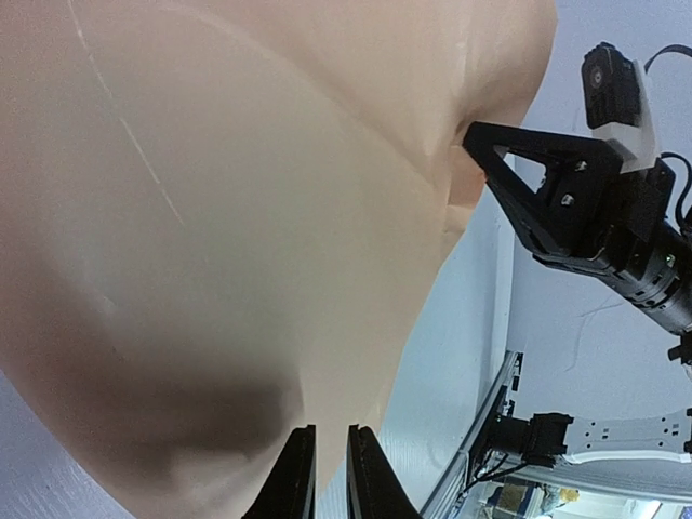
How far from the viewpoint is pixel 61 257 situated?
6.7 cm

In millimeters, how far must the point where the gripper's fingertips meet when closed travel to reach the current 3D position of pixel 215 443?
43

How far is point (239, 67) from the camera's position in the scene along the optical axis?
97mm

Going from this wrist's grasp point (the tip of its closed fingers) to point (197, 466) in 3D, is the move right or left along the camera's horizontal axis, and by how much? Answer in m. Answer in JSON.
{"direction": "left", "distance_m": 0.046}

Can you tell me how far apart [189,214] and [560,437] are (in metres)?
0.572

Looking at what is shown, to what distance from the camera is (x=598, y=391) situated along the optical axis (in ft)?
1.843

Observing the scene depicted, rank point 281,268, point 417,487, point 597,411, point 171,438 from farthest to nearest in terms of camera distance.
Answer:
point 597,411, point 417,487, point 281,268, point 171,438

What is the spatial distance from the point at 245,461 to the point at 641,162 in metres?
0.246

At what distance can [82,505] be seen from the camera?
0.250 ft

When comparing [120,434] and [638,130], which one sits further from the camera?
[638,130]

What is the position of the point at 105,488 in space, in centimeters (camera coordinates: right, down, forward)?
(-7.0, 7.2, 8.1)

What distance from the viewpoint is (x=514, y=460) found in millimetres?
465

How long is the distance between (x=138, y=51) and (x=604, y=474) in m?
0.984

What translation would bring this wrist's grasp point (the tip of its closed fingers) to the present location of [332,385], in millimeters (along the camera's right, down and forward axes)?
(-2, 6, 60)

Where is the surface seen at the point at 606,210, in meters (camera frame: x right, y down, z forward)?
(0.134, -0.021, 0.148)

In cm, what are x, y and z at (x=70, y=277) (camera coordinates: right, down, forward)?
(-6.1, 0.6, 7.0)

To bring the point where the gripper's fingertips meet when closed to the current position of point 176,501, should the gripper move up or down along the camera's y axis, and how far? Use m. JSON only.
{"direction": "down", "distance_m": 0.031}

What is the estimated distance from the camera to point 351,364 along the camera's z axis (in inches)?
6.43

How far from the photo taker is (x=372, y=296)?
17.0 centimetres

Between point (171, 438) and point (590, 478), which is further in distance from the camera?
point (590, 478)

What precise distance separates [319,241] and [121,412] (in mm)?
89

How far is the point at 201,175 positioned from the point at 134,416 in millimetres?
70

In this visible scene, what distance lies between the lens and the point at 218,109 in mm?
94

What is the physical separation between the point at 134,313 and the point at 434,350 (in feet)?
0.867

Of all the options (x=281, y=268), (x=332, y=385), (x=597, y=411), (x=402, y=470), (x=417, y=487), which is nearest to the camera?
(x=281, y=268)

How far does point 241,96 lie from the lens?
9.9cm

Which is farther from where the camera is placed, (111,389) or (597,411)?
(597,411)
